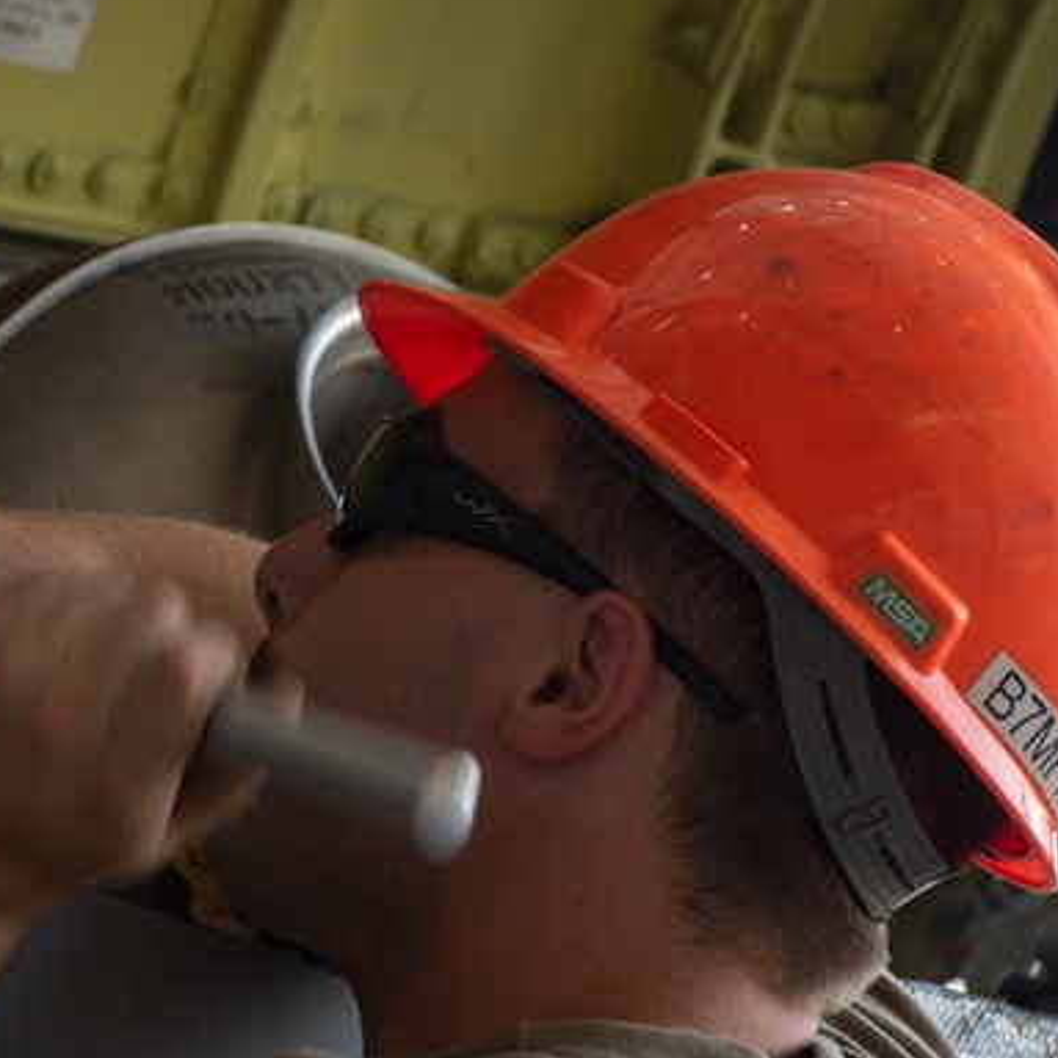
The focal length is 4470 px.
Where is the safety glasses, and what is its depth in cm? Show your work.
Position in the image: (479, 520)
Edges: (363, 454), (738, 714)
Size in the image = √((738 − 363)² + (714 − 454)²) = 456 px
True size ≈ 14.9 cm
Distance = focal length × true size ÷ size in the image = 4470 × 14.9 ÷ 456 = 146.1 cm
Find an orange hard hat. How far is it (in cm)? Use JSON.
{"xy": [877, 440], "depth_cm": 141.9}
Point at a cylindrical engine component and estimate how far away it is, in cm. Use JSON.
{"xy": [98, 379], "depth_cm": 189.8}
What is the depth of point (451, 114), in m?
2.398
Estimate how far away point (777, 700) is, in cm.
140.7
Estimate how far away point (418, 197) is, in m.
2.418
